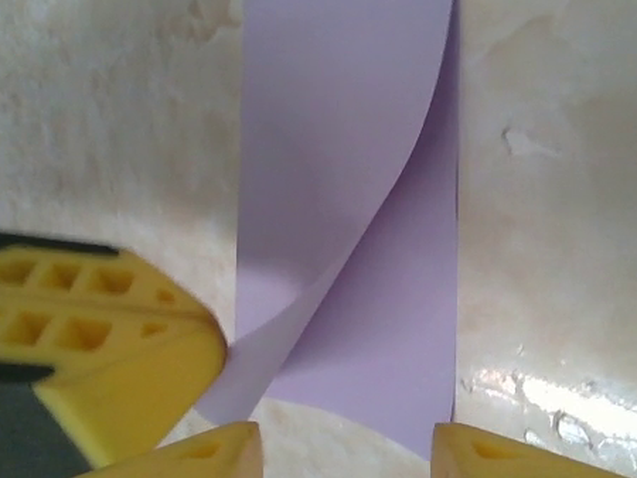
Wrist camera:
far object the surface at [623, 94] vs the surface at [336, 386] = surface at [336, 386]
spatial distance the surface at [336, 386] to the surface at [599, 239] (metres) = 0.113
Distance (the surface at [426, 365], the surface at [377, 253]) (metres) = 0.039
